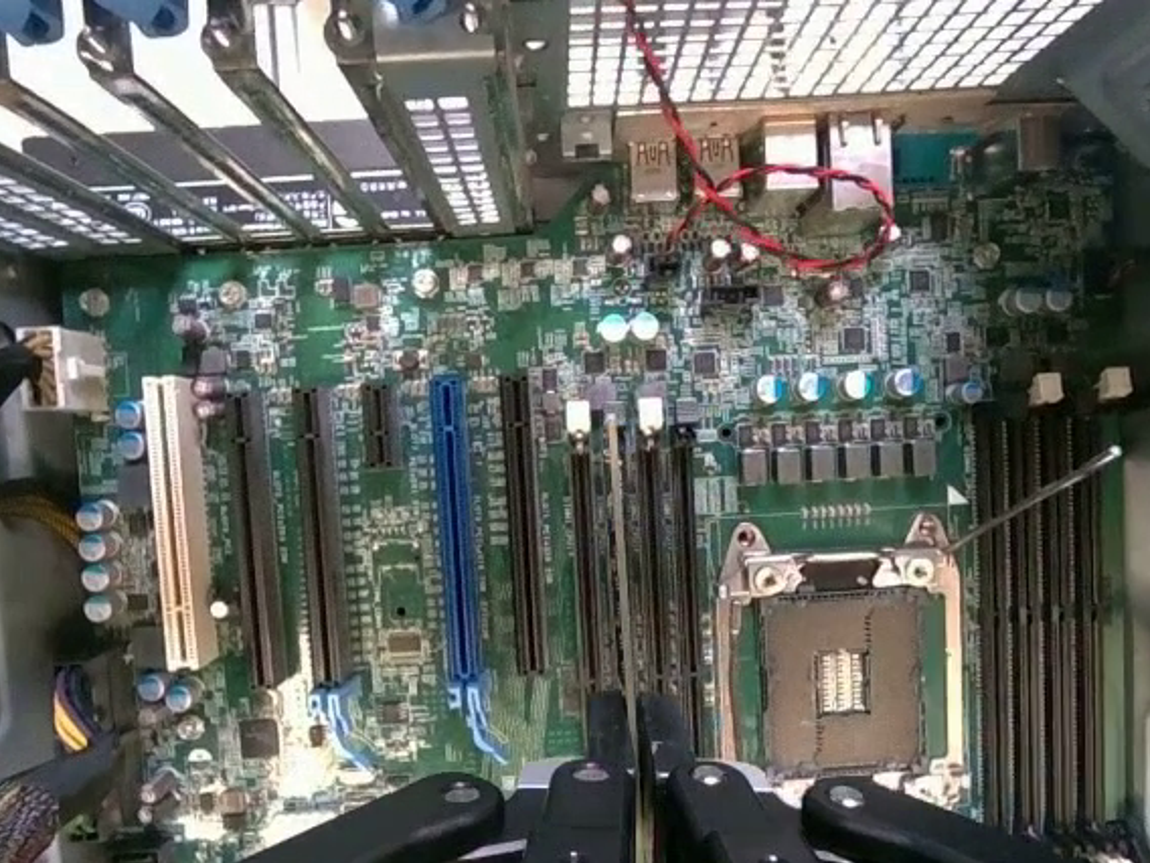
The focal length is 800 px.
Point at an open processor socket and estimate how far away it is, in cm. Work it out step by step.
Location: (843, 679)
Endpoints: (716, 667), (961, 658)
Span in pixels = sqrt((961 - 716)^2 + (667 - 658)^2) = 245 px
Actual span: about 7.7 cm
Distance from the camera = focal length * actual span / span in pixels = 800 * 7.7 / 245 = 25.1 cm
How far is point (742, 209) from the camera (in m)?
0.24
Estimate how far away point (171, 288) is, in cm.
24.1
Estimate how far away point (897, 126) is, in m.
0.22
